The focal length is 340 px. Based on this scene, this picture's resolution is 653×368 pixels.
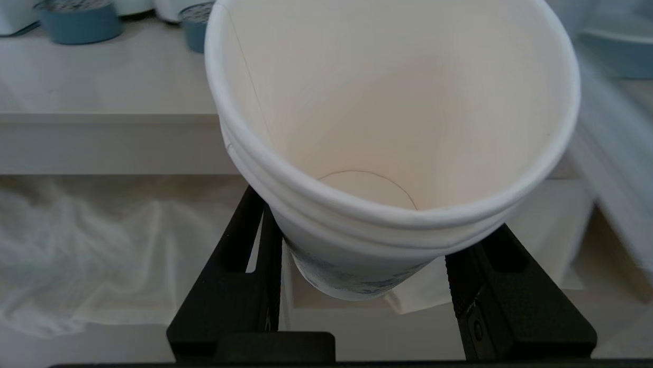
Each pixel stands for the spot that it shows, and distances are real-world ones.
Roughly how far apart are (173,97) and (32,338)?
79.2cm

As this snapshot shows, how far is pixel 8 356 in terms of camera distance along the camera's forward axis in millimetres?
893

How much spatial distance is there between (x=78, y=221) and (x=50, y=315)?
23.4 cm

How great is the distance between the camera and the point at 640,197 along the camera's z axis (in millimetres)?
245

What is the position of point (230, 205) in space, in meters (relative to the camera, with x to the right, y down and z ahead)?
(-0.199, 0.044, 0.722)

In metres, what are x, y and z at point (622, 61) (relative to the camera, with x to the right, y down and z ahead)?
(0.448, -0.185, 0.512)

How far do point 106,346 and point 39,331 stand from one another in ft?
0.503

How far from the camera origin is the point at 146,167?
1.581ft

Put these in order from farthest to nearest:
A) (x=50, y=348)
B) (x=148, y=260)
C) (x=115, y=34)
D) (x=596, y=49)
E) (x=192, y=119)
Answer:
(x=50, y=348)
(x=148, y=260)
(x=115, y=34)
(x=596, y=49)
(x=192, y=119)

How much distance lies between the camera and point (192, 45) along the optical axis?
56.0 centimetres

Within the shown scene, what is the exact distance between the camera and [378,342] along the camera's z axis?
0.870 metres

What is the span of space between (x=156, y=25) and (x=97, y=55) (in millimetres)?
153

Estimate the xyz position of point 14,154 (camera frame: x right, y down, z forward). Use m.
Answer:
(-0.417, -0.039, 0.463)

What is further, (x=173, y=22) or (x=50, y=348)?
(x=50, y=348)

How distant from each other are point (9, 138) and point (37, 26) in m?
0.334

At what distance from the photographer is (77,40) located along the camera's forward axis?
57.8cm

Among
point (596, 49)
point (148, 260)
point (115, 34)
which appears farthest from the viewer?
point (148, 260)

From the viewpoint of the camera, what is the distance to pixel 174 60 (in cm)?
53.7

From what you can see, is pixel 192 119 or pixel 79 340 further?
pixel 79 340

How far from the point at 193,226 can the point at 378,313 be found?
17.42 inches

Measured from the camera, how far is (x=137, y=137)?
1.460 feet

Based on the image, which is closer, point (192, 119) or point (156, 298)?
point (192, 119)

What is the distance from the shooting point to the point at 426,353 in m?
0.919
